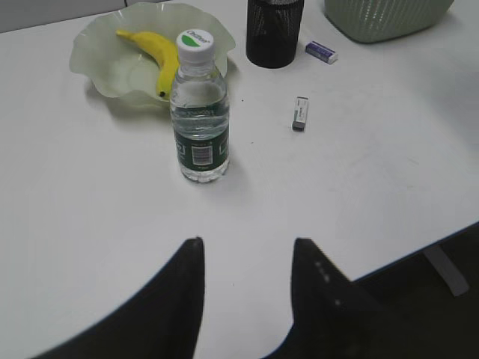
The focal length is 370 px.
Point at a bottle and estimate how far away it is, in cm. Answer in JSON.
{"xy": [198, 112], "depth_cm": 33.5}
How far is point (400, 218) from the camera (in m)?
0.401
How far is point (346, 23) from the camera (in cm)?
59.0
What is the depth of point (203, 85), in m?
0.323
